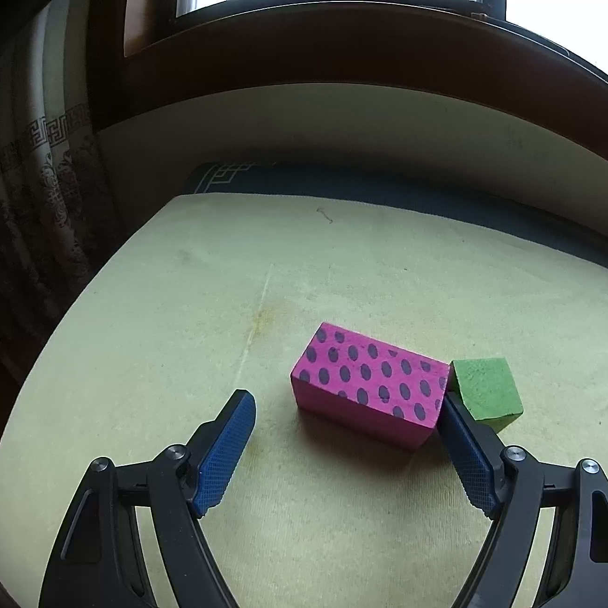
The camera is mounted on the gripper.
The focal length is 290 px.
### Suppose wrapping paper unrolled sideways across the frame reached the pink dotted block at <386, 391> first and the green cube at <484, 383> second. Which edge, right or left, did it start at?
left

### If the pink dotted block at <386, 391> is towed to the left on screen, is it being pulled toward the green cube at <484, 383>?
no

